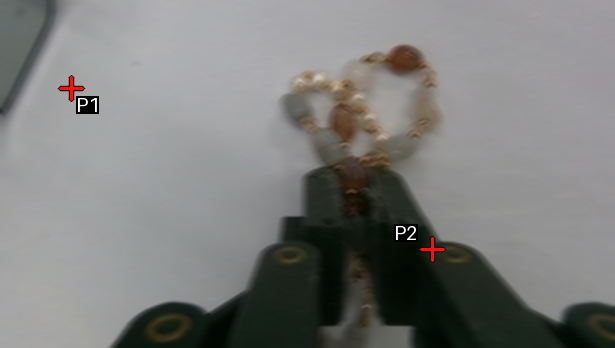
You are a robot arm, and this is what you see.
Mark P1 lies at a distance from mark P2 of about 13 cm.
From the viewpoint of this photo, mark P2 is 7 cm away.
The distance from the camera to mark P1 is 13 cm.
